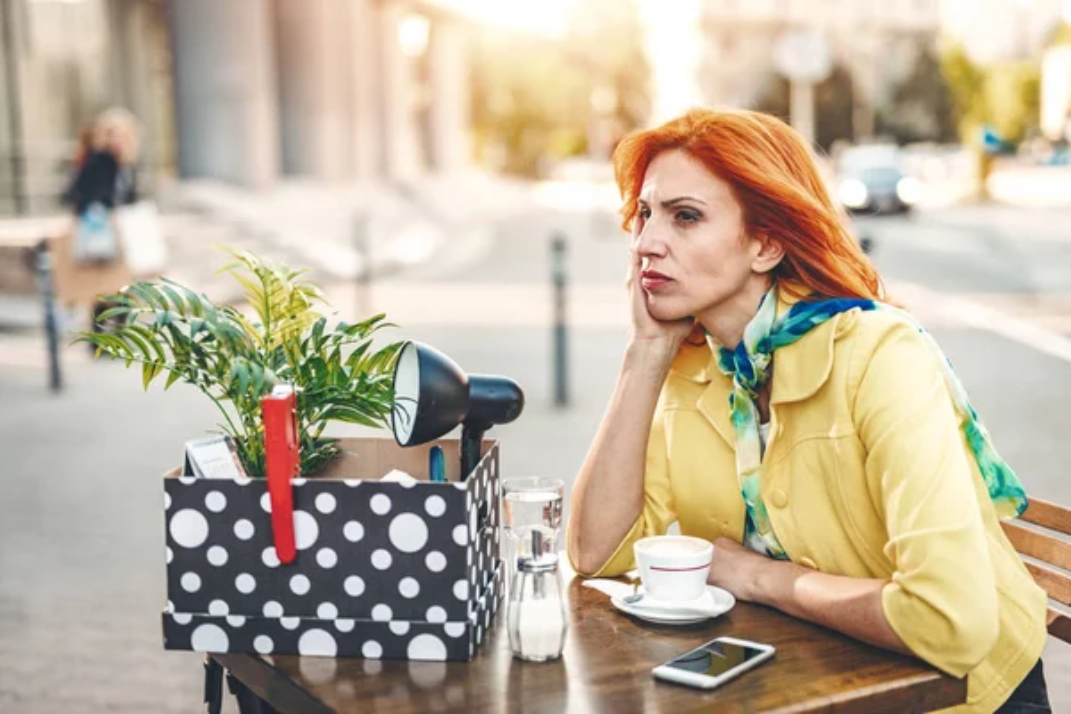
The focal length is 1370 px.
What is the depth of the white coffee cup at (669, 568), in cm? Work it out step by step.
Edges: (633, 555), (713, 555)
Physical span across the view ≈ 13.2 cm
Span in pixels = 713 - 633 = 80 px
Depth = focal length * physical span / span in pixels = 1370 * 13.2 / 80 = 226.1 cm
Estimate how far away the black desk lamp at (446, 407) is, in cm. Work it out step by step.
Edges: (395, 362), (521, 413)
Physical span across the view ≈ 20.7 cm
Span in pixels = sqrt((521 - 395)^2 + (413 - 362)^2) = 136 px
Depth = focal length * physical span / span in pixels = 1370 * 20.7 / 136 = 208.5 cm
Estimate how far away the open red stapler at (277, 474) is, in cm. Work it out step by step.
Edges: (277, 385), (287, 564)
Physical span across the view ≈ 26.2 cm
Span in pixels = sqrt((287 - 277)^2 + (564 - 385)^2) = 179 px
Depth = focal length * physical span / span in pixels = 1370 * 26.2 / 179 = 200.5 cm
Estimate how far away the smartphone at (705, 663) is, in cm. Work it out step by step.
Edges: (652, 673), (774, 648)
Physical span across the view ≈ 18.7 cm
Span in pixels = sqrt((774 - 652)^2 + (673 - 648)^2) = 125 px
Depth = focal length * physical span / span in pixels = 1370 * 18.7 / 125 = 205.0 cm
